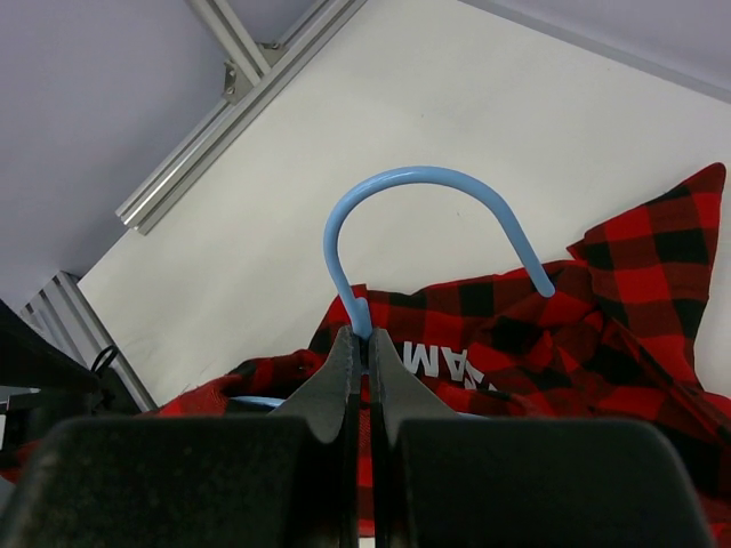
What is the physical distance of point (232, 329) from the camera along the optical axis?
1.883 ft

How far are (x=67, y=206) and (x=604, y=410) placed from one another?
2.364ft

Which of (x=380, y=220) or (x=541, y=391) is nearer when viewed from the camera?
(x=541, y=391)

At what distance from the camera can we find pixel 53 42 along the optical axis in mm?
509

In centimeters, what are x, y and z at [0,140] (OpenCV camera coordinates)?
(-44.8, -16.7, 53.6)

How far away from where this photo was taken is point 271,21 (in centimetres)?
68.2

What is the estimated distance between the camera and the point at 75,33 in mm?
518

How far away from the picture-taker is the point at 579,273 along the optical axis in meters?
0.429

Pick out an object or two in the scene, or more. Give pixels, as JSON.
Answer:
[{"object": "light-blue hanger", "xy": [417, 174]}]

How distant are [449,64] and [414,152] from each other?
5.82 inches

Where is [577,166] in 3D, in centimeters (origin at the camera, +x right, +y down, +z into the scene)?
(23.9, -13.0, 51.3)

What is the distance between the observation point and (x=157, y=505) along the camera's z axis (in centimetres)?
3.0

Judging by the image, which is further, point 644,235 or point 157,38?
point 157,38

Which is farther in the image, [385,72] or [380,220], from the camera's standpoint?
[385,72]

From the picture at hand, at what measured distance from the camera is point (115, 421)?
0.034 meters

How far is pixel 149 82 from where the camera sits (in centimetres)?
60.8

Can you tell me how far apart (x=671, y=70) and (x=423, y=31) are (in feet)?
1.084

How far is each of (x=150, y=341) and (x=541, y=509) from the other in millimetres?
659
